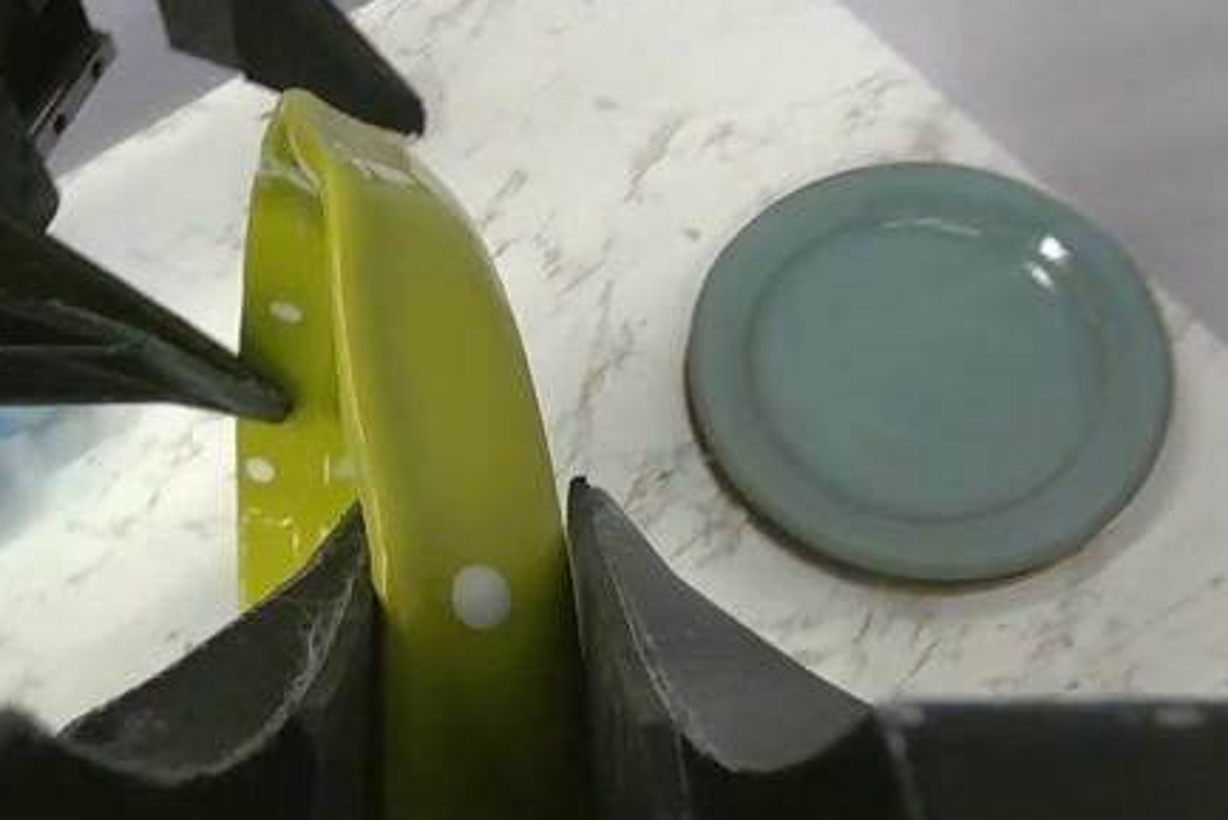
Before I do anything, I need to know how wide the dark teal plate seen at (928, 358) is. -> I'd put it at 21.9 centimeters.
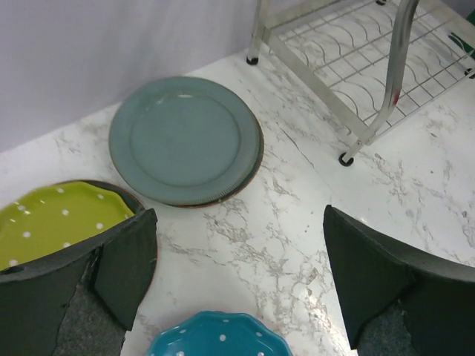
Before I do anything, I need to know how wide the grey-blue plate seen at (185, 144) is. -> I'd put it at 22.2 centimeters.
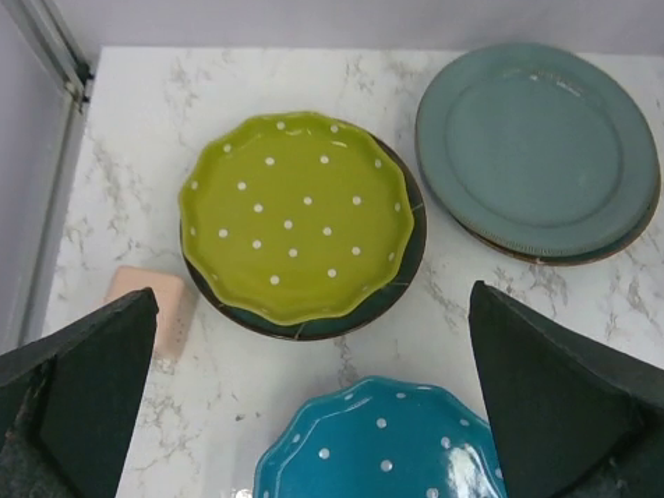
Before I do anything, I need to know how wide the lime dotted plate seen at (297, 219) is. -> I'd put it at 18.8 centimeters.
